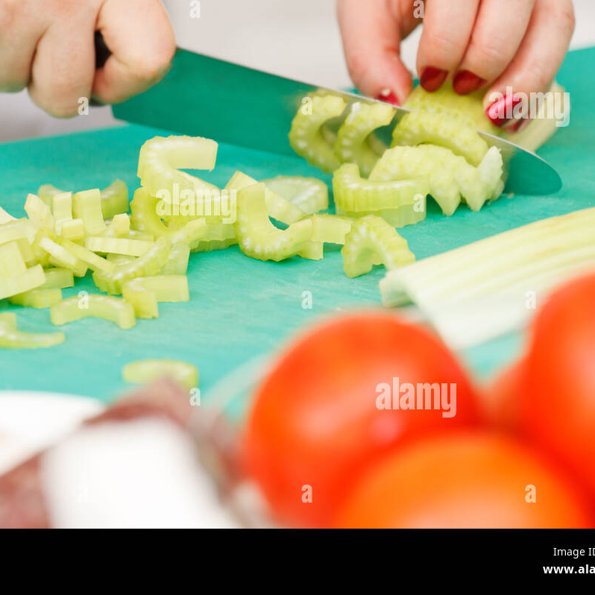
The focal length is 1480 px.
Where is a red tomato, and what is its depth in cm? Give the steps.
Pixel: (464, 488)
Edges: (355, 488), (584, 500)
Apparent span = √((584 − 355)² + (500 − 488)²) = 229 px
Physical span ≈ 5.2 cm
Distance = focal length × physical span ÷ apparent span = 1480 × 5.2 ÷ 229 = 33.6 cm
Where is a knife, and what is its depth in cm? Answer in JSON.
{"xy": [180, 91], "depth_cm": 62.3}
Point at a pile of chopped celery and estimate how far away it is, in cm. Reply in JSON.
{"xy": [65, 253], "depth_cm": 53.3}
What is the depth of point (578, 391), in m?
0.348
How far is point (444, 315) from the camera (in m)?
0.476
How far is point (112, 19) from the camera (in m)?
0.578
